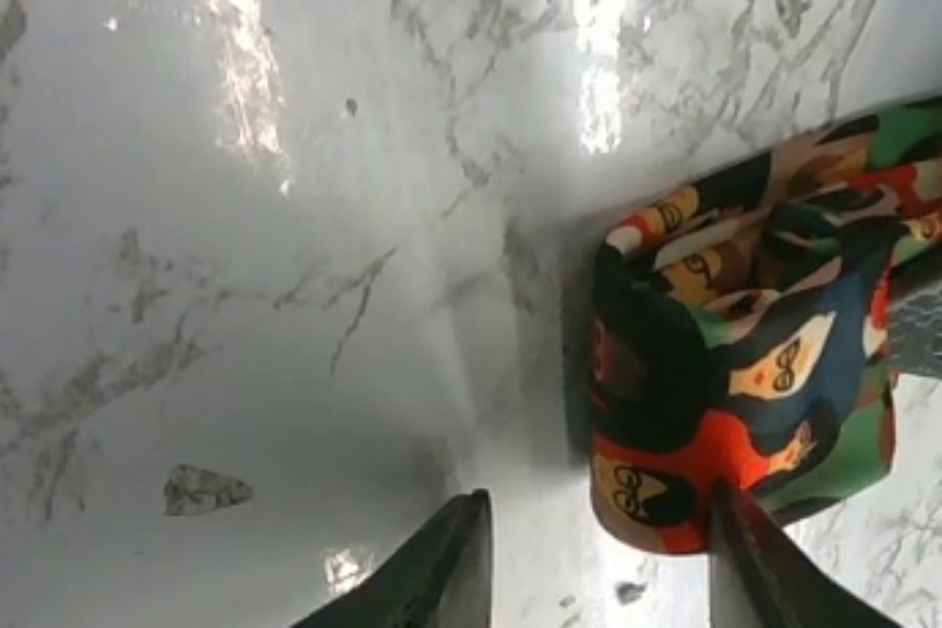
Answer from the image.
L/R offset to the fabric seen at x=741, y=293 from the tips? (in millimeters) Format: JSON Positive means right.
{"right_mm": 20}
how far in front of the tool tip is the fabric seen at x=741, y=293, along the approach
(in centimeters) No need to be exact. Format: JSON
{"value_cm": 2}
